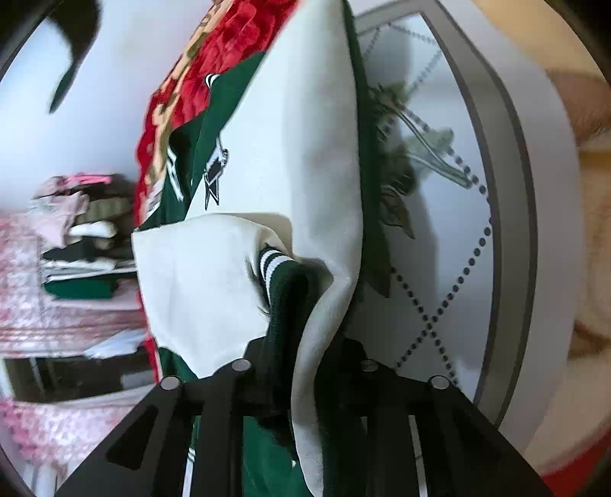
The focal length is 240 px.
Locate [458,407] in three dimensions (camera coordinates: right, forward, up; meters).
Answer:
(0.050, 0.051, -0.048)

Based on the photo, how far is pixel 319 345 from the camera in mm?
83

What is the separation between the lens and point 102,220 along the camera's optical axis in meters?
1.17

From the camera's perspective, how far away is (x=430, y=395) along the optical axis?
60 millimetres

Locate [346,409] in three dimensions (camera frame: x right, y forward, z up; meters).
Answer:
(0.014, 0.063, -0.048)

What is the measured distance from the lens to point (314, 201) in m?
0.09

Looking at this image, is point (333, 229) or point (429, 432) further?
point (333, 229)

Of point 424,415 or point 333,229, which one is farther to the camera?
point 333,229

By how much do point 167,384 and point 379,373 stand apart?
0.08 m

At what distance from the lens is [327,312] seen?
8.5 cm

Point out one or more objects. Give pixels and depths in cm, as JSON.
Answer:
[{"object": "white sleeve", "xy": [316, 161], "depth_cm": 9.1}]

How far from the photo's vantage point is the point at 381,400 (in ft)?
0.20

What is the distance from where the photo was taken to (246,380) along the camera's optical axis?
7.5 cm

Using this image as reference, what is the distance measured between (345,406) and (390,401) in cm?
1.4

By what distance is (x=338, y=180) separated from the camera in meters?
0.09
